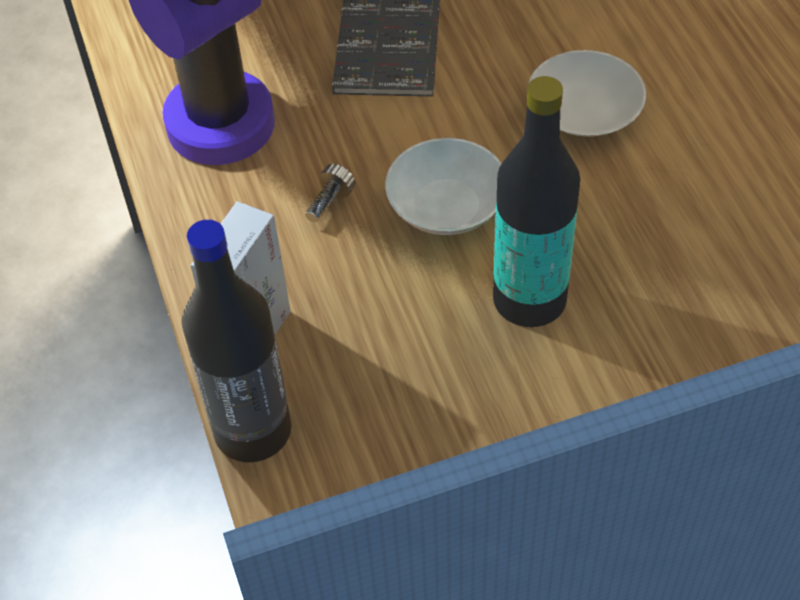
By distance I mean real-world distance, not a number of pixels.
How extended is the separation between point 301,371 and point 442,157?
30.0 cm

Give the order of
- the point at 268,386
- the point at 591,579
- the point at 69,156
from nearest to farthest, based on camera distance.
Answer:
the point at 591,579
the point at 268,386
the point at 69,156

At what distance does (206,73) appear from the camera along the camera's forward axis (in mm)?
1431

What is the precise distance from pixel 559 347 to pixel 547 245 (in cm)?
13.6

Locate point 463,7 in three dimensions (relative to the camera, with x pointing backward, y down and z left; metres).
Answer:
(-1.650, -0.356, -0.077)

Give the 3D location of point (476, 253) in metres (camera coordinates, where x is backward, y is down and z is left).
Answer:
(-1.429, -0.049, -0.081)

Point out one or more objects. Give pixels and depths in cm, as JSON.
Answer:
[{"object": "bottle", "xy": [234, 353], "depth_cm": 114.2}]

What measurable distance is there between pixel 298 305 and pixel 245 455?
0.616 feet

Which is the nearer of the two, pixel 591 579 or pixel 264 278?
pixel 591 579

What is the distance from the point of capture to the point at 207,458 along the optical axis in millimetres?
2024

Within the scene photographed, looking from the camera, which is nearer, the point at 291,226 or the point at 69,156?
the point at 291,226

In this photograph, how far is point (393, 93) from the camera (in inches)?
61.71

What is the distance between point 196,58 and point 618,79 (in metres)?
0.483

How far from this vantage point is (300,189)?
1.489 metres

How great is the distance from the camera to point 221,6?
1361 millimetres

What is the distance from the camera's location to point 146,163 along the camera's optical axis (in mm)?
1519

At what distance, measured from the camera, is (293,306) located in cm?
139.7

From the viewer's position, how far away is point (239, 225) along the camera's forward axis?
1260 mm
